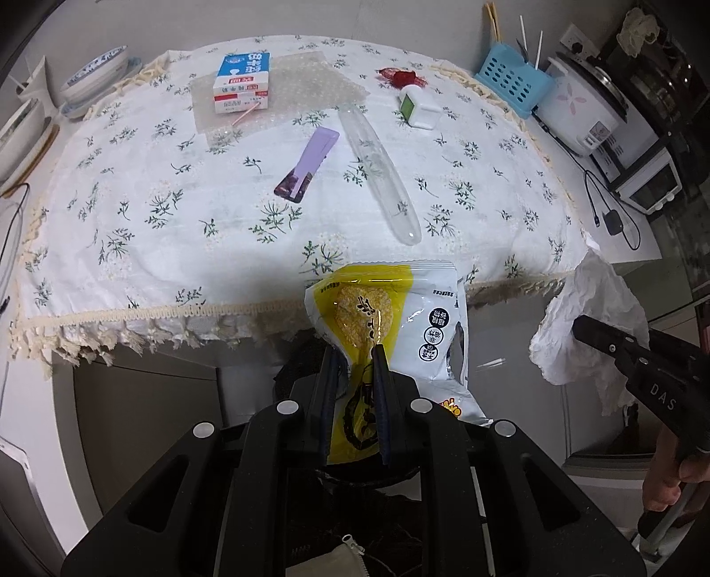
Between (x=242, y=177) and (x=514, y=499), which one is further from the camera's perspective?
(x=242, y=177)

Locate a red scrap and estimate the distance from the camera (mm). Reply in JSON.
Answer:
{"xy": [402, 77], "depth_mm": 330}

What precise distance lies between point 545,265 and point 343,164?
267 mm

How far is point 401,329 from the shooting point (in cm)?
12.6

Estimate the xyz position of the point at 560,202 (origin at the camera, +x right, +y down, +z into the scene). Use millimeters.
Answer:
(343, -149, 338)

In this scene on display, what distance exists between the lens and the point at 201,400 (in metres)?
0.628

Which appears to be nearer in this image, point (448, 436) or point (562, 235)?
point (448, 436)

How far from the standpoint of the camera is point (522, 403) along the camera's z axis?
111.0 cm

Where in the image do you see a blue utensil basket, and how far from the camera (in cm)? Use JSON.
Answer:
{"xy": [510, 84], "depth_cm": 39.1}

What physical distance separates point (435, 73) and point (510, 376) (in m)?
1.288

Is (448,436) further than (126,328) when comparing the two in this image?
No

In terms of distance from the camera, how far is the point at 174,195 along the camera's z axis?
8.27 inches

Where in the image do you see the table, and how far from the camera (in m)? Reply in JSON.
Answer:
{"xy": [133, 320], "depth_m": 0.172}

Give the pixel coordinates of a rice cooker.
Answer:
(581,107)

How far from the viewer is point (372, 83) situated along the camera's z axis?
0.338 meters

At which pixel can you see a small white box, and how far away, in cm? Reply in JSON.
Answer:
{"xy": [420, 105], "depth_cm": 27.5}

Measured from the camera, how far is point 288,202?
230mm

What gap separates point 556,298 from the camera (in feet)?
0.516

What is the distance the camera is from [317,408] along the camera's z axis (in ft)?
0.249

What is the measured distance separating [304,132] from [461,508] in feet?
1.071

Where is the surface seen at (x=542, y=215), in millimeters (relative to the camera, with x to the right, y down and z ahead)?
(271, -109, 310)

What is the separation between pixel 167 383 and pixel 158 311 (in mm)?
405

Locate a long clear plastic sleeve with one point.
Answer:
(377, 169)
